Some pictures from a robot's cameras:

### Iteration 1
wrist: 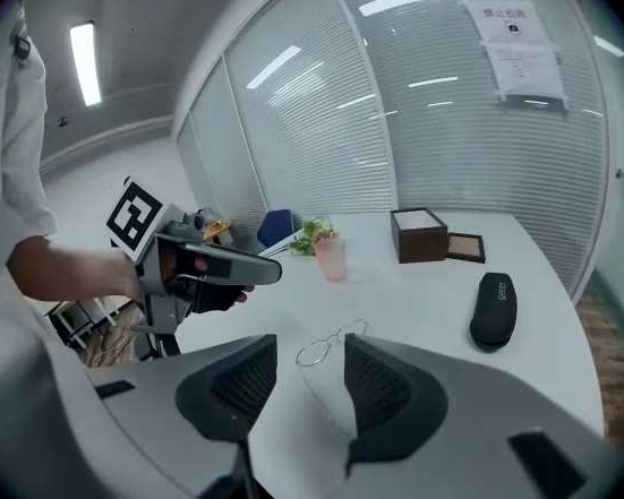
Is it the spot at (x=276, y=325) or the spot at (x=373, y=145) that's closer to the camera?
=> the spot at (x=276, y=325)
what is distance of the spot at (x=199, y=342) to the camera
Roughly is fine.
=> 13 in
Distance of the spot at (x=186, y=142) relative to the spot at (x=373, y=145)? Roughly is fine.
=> 112 in

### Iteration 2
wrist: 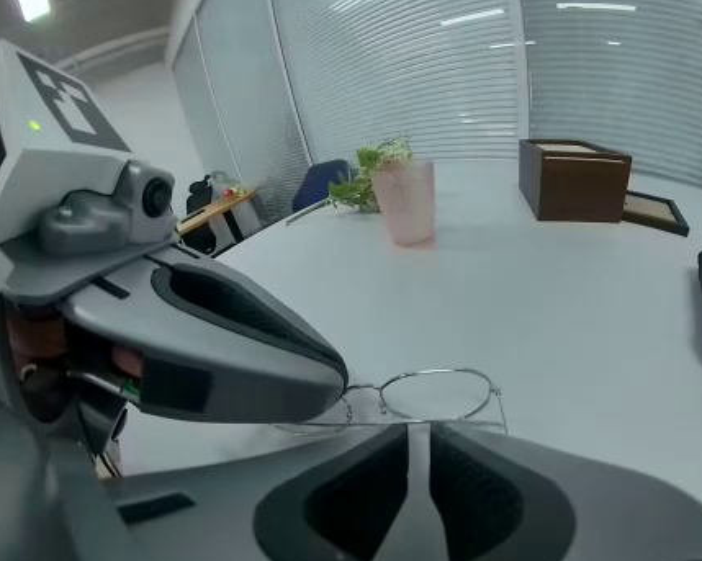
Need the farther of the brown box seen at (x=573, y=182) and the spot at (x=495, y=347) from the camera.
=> the brown box seen at (x=573, y=182)
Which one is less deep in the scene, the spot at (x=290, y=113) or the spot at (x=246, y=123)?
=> the spot at (x=290, y=113)
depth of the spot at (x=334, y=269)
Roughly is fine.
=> 13 in
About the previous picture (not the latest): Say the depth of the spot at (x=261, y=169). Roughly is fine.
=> 53 in
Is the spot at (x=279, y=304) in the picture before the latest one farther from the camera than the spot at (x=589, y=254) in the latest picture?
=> yes
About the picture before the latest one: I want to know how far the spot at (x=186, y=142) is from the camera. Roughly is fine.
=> 81 in
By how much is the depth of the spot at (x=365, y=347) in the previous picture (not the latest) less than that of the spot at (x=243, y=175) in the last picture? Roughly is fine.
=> 82 in
